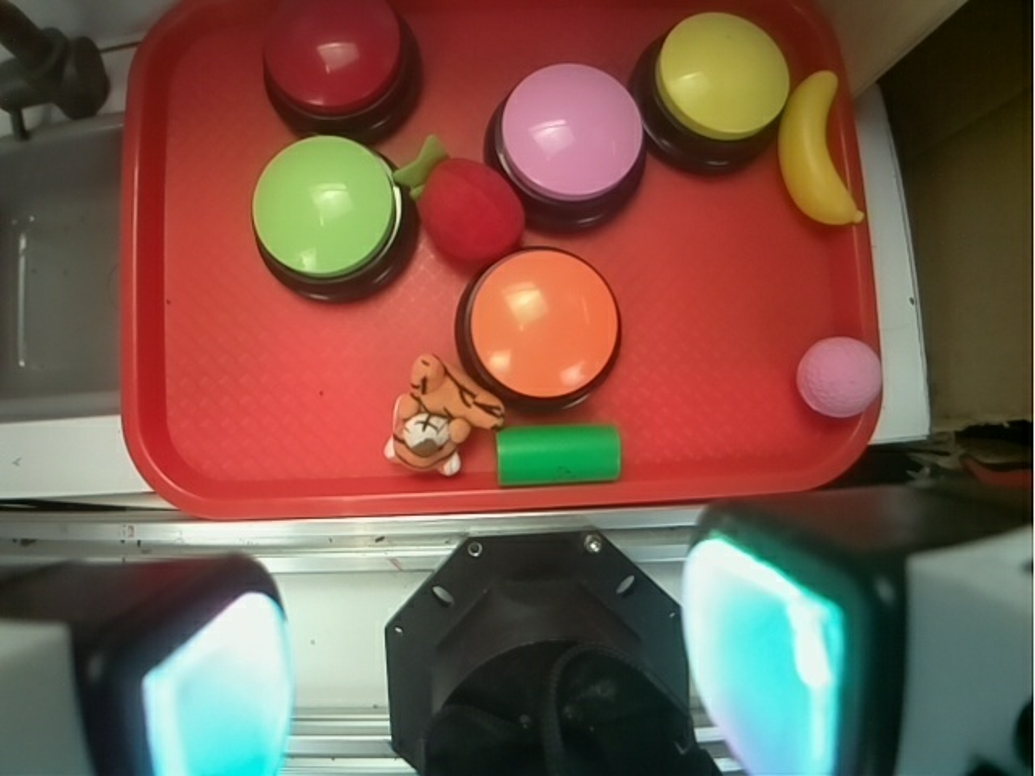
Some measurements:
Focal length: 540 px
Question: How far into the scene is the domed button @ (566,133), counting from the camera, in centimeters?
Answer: 26.9 centimeters

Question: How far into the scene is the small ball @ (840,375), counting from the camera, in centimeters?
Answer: 26.6 centimeters

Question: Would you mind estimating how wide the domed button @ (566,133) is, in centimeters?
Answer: 7.6 centimeters

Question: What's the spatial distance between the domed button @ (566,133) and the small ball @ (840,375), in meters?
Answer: 0.188 meters

